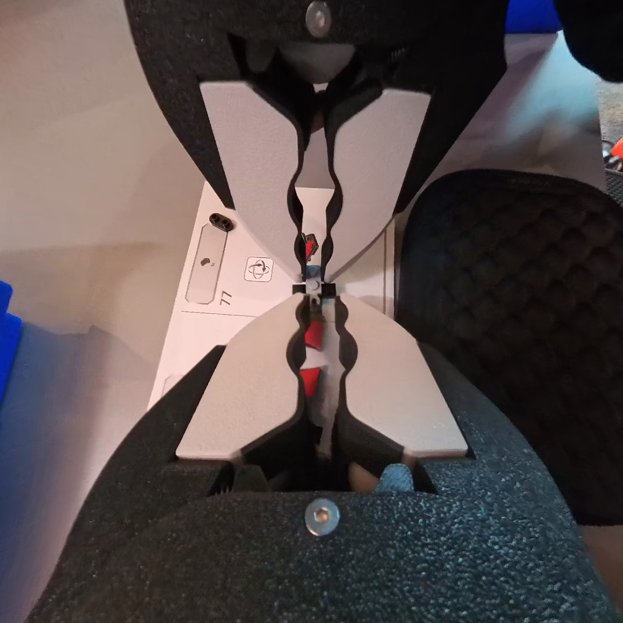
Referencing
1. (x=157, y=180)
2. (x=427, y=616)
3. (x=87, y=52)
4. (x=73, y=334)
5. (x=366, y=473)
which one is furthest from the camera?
(x=87, y=52)

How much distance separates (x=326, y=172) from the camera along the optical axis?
0.20 metres

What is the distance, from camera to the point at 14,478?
0.15m

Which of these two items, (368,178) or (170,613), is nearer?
(170,613)

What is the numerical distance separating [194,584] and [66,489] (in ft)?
0.49

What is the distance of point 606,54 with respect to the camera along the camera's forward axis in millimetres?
146

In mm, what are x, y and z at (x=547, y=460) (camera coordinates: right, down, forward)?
(101, 64, 118)

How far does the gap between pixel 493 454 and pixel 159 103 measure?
0.411 feet

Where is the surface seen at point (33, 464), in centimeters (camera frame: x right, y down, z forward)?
(-13.8, 7.6, 14.8)

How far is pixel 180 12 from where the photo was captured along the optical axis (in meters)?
0.07

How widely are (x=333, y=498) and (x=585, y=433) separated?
0.14 metres

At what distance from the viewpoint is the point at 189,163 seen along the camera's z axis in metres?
0.21

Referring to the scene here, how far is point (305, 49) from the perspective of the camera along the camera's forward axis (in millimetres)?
88

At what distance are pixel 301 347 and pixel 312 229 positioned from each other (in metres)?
0.10

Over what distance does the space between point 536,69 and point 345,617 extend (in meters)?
0.34

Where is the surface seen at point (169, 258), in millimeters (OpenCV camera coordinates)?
(-87, -33, 183)

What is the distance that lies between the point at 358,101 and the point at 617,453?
0.564 feet

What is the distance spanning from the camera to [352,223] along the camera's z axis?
0.382 feet

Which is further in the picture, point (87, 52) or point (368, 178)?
point (87, 52)

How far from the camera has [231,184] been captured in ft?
0.34

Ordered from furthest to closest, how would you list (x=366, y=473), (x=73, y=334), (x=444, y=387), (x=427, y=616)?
(x=73, y=334)
(x=366, y=473)
(x=444, y=387)
(x=427, y=616)

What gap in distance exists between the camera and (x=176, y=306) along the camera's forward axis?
172mm

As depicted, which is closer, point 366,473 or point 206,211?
point 366,473
